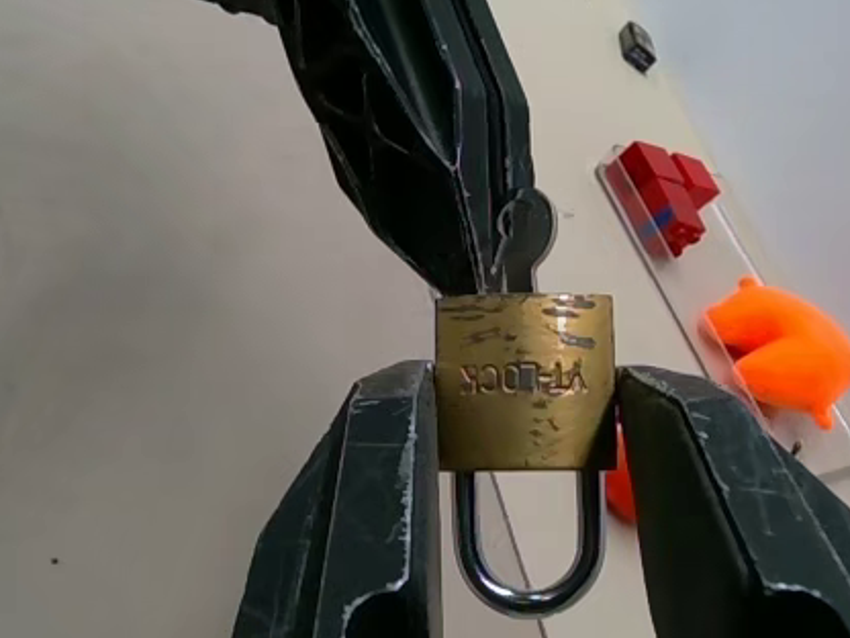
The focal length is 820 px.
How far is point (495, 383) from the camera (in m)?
0.108
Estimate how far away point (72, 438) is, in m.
0.220
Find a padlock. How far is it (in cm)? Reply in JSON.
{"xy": [524, 360], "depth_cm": 10.8}
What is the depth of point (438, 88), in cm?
11.8
